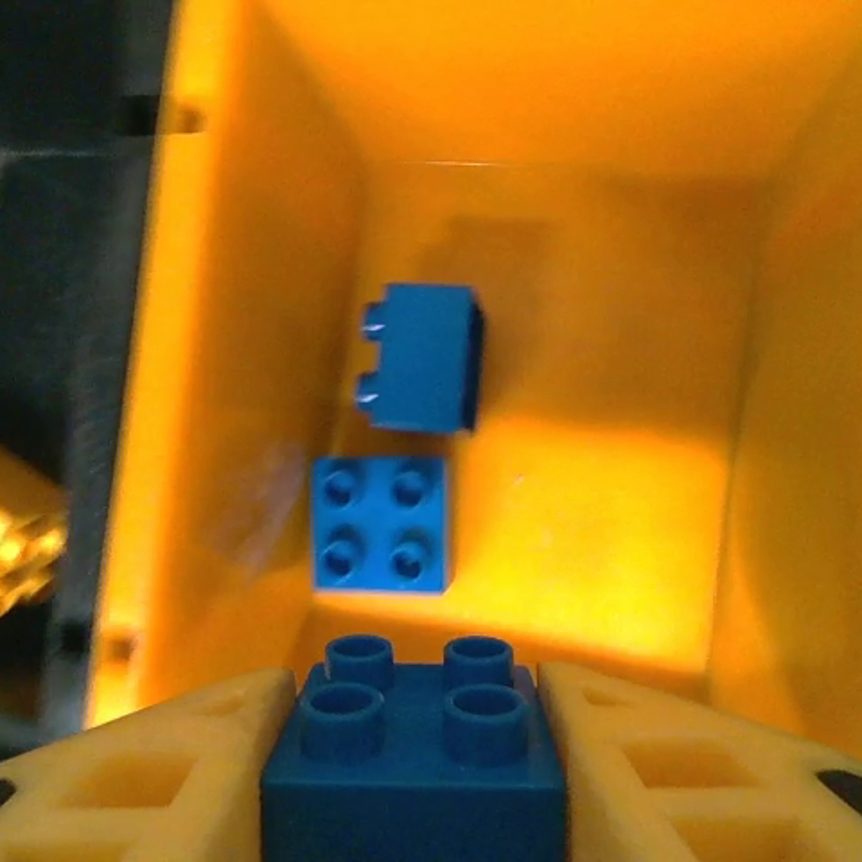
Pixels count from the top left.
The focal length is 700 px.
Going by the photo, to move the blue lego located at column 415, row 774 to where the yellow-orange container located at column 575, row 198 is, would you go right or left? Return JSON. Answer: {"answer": "right"}
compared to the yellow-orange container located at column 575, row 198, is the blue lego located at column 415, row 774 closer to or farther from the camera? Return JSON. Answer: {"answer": "closer"}
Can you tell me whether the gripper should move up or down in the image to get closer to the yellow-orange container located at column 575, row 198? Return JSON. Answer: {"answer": "up"}
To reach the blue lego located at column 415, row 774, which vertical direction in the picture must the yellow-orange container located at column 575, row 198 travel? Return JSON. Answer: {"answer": "down"}
